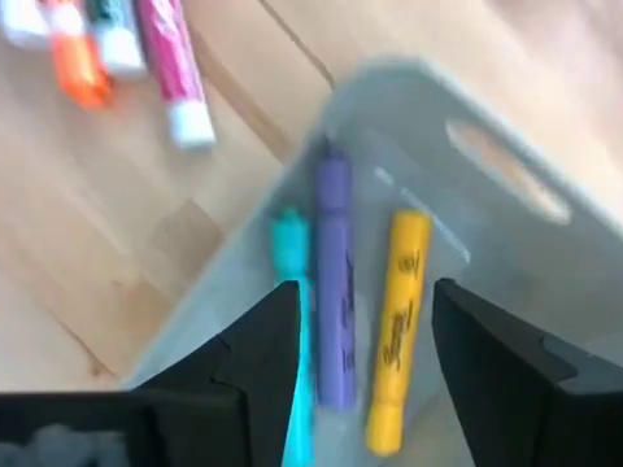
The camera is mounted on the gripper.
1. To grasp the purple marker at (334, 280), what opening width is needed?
0.016 meters
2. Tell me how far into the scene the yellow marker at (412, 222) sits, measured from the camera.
0.192 meters
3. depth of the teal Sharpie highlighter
0.181 meters
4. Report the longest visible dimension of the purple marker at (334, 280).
0.120 meters
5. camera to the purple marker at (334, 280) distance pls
0.191 meters
